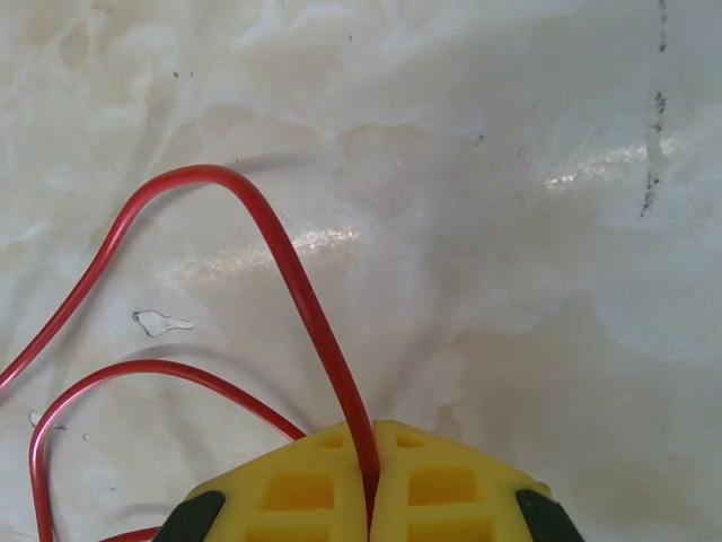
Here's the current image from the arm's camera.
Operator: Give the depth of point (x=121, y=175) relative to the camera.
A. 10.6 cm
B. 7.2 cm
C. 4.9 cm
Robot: A
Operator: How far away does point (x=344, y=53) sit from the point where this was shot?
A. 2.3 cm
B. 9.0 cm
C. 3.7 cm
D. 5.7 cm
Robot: B
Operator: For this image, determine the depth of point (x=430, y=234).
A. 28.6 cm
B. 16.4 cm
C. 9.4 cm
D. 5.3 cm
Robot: C
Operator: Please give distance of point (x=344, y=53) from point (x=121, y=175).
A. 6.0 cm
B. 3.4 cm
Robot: A
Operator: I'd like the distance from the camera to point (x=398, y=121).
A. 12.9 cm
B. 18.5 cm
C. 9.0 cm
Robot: C
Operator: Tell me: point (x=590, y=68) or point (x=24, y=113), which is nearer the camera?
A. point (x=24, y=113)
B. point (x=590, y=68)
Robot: B
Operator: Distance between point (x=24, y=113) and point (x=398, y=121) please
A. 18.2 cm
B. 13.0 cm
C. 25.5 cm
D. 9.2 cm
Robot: D
